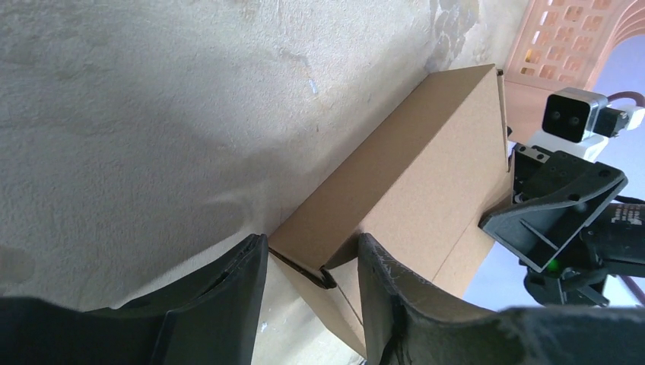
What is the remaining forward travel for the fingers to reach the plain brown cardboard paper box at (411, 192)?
38 mm
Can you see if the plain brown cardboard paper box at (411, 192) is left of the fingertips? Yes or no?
no
